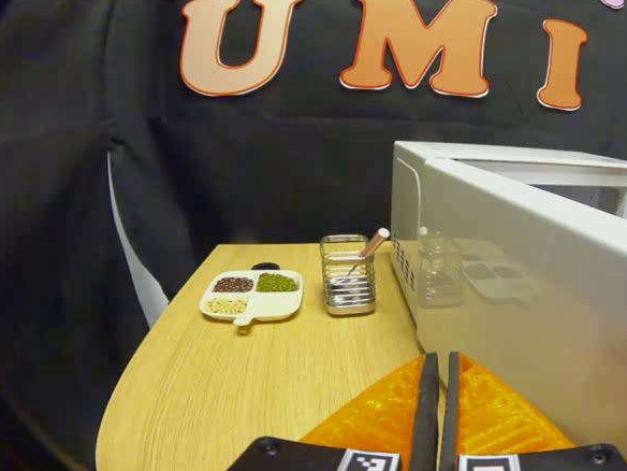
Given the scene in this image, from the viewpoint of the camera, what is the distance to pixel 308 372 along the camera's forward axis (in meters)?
0.374

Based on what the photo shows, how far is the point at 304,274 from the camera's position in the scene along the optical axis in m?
0.643

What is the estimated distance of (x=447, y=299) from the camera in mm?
289

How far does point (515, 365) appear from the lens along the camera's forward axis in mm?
173

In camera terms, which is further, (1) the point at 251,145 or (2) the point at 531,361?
(1) the point at 251,145

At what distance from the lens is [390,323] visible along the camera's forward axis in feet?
1.530

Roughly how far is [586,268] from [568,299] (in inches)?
0.88

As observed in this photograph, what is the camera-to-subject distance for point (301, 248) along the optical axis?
2.552 ft

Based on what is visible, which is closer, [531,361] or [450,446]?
[450,446]

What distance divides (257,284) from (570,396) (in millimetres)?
504

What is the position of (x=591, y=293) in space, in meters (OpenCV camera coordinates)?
(0.115, 0.032, 0.110)

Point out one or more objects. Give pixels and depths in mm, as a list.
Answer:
- wooden table (216, 386): 348 mm

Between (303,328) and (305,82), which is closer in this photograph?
(303,328)

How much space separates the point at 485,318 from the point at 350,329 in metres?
0.265

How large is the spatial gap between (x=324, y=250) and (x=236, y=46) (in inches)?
23.08

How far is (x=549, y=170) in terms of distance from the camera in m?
0.306

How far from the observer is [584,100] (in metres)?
0.665

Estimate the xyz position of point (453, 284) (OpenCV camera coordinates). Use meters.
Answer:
(0.117, 0.049, 0.273)
